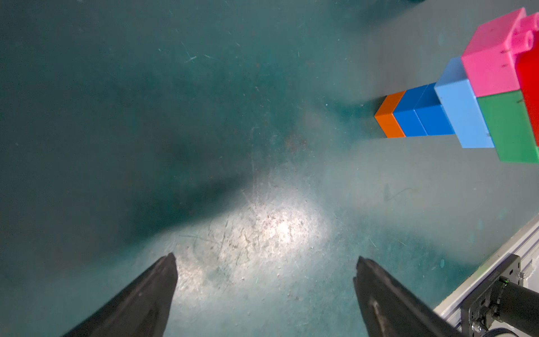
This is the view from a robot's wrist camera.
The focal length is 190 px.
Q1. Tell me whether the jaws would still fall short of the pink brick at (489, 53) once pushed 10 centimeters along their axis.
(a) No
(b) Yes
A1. a

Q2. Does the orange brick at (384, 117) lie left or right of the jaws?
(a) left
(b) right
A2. b

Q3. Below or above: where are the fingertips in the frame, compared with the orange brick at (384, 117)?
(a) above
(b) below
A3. b

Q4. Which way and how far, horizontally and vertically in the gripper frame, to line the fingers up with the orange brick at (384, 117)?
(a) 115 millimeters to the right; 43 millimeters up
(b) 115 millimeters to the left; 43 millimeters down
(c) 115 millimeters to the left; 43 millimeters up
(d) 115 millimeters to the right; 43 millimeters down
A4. a

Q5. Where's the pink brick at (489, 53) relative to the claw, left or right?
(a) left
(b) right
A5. b

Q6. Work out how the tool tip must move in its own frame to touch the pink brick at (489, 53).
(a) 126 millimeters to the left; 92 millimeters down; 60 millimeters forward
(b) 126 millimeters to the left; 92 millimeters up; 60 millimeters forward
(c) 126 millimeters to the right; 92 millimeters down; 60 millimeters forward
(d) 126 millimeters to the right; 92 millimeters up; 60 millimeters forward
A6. d

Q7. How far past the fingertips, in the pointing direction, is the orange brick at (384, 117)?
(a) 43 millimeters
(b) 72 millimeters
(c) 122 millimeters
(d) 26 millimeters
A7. c

